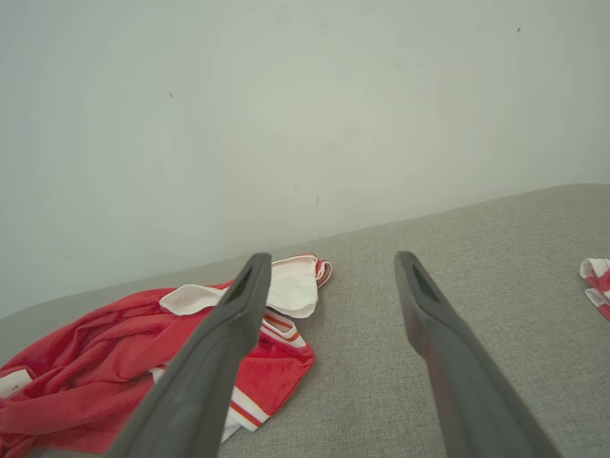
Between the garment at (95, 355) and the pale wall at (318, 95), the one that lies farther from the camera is the pale wall.
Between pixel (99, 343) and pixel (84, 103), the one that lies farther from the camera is pixel (84, 103).
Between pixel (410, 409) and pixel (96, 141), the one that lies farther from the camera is pixel (96, 141).
